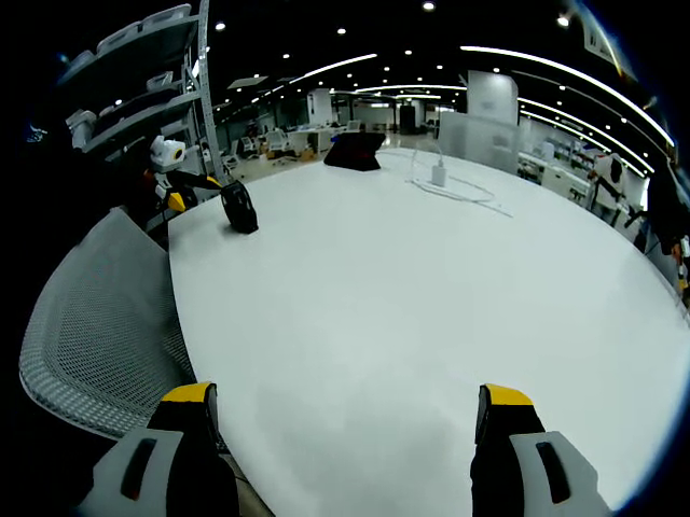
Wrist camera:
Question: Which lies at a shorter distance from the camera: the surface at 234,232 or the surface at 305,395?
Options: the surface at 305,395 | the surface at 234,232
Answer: the surface at 305,395

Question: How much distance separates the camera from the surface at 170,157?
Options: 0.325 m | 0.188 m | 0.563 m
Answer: 0.325 m

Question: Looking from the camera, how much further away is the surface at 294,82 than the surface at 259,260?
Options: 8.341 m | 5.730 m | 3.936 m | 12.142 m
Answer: 3.936 m

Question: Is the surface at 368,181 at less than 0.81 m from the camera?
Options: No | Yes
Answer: Yes

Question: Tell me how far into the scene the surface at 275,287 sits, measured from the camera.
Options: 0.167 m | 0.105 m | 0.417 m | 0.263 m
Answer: 0.263 m

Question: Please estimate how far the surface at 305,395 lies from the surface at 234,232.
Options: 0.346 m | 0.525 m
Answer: 0.346 m

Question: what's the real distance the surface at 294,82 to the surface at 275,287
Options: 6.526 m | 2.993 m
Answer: 6.526 m

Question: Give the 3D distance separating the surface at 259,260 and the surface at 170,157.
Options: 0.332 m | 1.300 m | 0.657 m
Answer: 0.332 m

